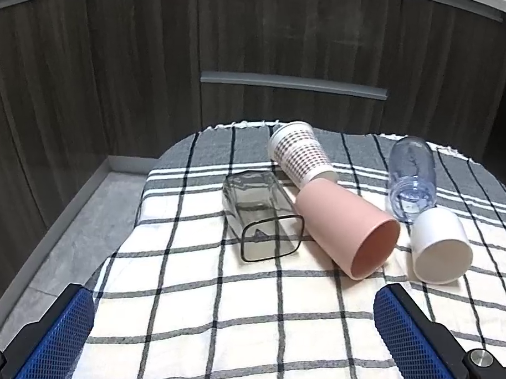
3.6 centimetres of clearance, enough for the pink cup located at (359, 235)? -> no
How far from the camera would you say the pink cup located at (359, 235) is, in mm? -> 294 millimetres
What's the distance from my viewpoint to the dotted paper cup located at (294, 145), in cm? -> 43.9 centimetres
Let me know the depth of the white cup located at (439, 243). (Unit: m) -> 0.289 metres
